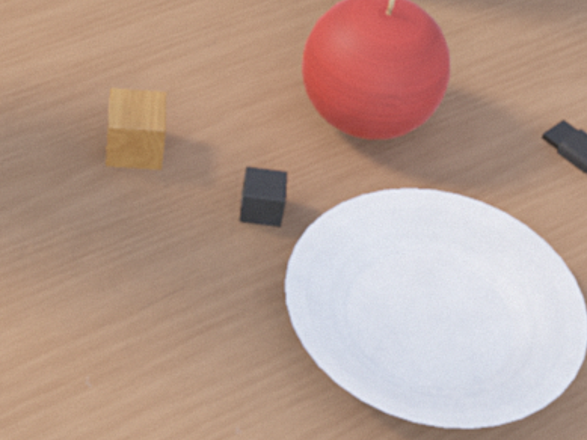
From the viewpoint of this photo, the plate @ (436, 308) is 740 mm away.
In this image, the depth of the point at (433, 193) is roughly 774 mm.
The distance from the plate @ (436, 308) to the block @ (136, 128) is 181 mm.
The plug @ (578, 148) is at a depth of 827 mm.
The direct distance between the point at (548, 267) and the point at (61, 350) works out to 252 mm.
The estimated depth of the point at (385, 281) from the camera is 748 mm.
